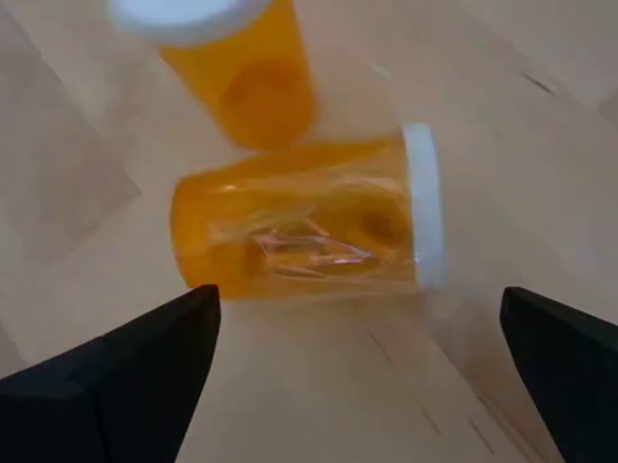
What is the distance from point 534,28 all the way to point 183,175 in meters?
0.14

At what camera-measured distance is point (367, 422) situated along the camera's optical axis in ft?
0.40

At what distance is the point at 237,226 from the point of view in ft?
0.38

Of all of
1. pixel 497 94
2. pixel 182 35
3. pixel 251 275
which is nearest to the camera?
pixel 182 35

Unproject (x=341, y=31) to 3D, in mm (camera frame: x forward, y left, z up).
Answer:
(162, -13, 78)

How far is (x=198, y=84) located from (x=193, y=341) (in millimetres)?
70

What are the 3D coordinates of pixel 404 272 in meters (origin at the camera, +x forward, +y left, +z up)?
(0.112, -0.026, -0.011)

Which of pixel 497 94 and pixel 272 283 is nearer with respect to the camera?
pixel 272 283

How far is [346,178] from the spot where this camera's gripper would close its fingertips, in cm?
3.5

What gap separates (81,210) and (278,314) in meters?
0.09

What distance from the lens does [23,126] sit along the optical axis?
178 millimetres

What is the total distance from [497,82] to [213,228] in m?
0.11

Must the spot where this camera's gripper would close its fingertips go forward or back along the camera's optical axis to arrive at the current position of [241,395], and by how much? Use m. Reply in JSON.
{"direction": "forward", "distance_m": 0.023}

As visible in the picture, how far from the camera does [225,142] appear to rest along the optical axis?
158 millimetres

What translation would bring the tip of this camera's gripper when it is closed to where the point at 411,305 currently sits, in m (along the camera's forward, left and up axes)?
(0.020, -0.016, -0.003)

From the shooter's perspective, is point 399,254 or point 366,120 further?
point 366,120

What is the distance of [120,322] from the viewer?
146 millimetres

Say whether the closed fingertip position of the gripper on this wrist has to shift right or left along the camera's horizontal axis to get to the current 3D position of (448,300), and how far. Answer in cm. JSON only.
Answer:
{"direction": "right", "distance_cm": 2.7}

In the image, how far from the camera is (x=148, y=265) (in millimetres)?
150

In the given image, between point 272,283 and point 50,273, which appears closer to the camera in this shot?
point 272,283

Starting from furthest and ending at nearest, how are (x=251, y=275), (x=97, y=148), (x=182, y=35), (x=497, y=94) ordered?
(x=97, y=148) > (x=497, y=94) > (x=251, y=275) > (x=182, y=35)

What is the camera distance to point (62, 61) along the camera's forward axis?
0.18 metres

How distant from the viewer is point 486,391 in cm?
11.8

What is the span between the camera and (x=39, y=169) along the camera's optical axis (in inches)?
6.71

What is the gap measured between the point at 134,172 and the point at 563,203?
152mm

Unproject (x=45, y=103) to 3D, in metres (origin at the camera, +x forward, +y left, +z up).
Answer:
(0.180, 0.110, 0.054)

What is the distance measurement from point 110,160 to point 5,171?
46 millimetres
